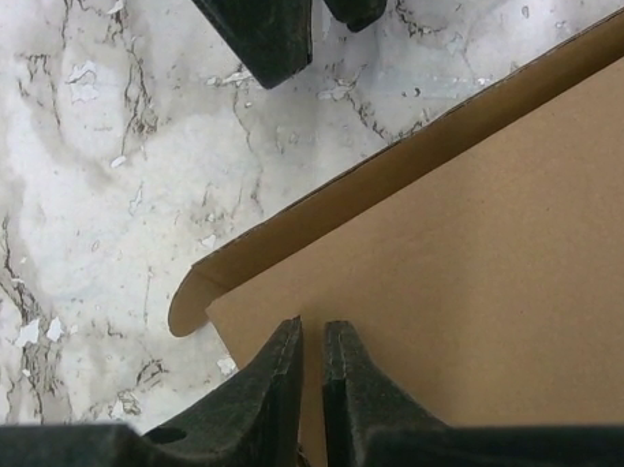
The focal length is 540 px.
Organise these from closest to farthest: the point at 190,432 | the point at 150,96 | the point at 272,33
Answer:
the point at 190,432 → the point at 272,33 → the point at 150,96

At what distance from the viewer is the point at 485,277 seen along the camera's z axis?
0.463 feet

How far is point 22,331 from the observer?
0.205 metres

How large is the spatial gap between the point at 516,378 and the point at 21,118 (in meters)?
0.194

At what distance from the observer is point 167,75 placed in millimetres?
195

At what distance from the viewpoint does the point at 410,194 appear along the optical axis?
14.7 centimetres

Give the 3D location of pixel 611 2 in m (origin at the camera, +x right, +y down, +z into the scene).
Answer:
(0.095, -0.073, 0.168)

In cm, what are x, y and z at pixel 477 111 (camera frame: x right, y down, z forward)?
(5.2, -3.9, 17.0)

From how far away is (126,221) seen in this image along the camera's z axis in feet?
0.649

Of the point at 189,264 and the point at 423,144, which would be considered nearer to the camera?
the point at 423,144

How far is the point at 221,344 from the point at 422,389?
7.8cm

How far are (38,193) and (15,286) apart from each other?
0.036 metres

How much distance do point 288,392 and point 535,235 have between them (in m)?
0.081

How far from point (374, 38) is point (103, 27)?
9.8 cm

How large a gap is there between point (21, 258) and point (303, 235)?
0.364 ft

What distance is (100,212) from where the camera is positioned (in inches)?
7.86

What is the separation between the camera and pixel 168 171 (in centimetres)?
19.5

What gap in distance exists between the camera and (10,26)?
8.15 inches

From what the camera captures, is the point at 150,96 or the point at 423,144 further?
the point at 150,96

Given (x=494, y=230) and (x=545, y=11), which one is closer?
(x=494, y=230)

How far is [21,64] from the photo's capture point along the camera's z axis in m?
0.206

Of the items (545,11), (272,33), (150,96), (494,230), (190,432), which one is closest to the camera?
(190,432)

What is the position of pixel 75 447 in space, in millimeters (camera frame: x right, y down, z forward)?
(-15, 13, 33)
